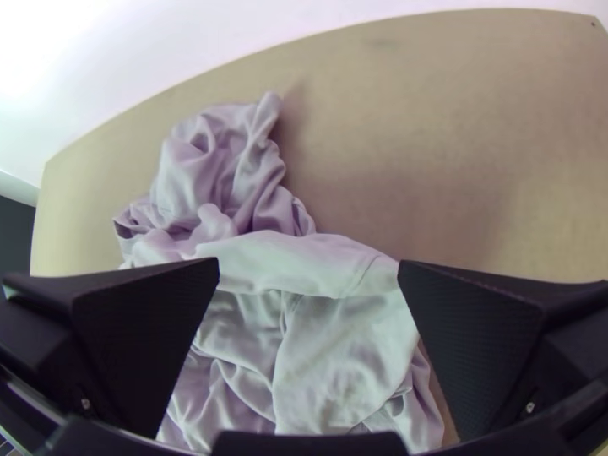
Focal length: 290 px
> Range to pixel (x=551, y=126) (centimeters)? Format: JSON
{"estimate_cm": 16.9}
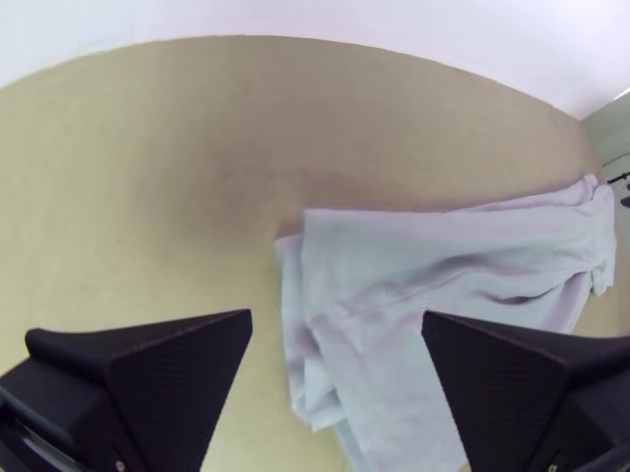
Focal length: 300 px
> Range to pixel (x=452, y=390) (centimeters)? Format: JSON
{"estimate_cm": 8.0}
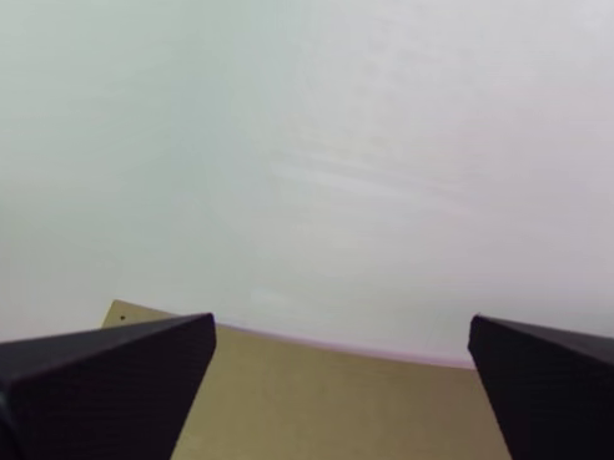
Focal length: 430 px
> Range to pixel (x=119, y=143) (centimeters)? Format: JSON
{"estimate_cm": 42.4}
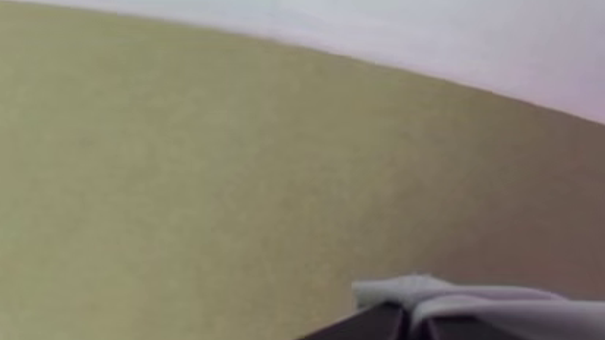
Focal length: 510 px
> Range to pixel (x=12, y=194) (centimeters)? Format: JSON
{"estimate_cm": 18.9}
